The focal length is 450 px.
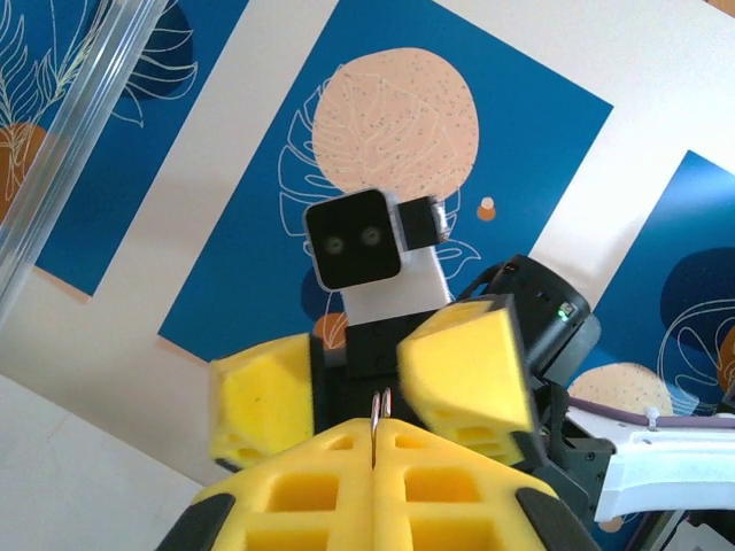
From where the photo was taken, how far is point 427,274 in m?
0.21

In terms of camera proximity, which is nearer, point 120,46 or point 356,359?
point 356,359

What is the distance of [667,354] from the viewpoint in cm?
65.6

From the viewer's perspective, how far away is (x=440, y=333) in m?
0.12

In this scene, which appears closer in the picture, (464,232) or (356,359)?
(356,359)

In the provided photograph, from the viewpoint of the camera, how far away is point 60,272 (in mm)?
663

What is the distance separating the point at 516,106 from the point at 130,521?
0.71 meters

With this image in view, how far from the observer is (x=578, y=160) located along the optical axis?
0.64m

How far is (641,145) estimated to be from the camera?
2.100ft

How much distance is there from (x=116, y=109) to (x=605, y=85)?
0.70 meters

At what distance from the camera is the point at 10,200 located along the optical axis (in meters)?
0.61

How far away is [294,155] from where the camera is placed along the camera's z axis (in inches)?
25.53

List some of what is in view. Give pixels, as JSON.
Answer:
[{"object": "thin metal keyring", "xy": [380, 411]}]

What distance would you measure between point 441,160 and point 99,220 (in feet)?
1.66

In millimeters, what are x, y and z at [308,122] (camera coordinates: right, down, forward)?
(-86, -218, 645)

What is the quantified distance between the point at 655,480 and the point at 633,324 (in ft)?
1.37

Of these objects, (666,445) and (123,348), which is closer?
(666,445)

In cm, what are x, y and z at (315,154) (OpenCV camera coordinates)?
(-7.6, -17.3, 64.8)
